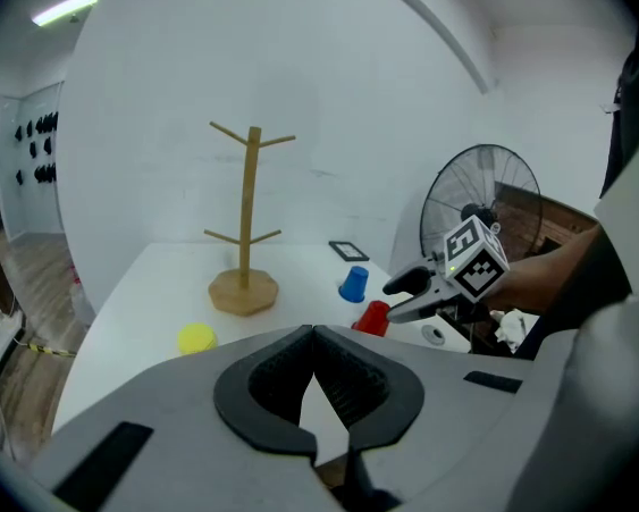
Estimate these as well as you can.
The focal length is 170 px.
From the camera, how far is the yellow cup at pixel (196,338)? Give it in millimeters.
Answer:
174 mm.
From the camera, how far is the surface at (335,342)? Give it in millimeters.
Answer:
90 mm.
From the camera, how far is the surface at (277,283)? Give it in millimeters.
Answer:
438 mm.
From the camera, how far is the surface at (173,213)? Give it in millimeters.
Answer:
433 mm.
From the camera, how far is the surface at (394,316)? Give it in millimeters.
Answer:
262 mm.
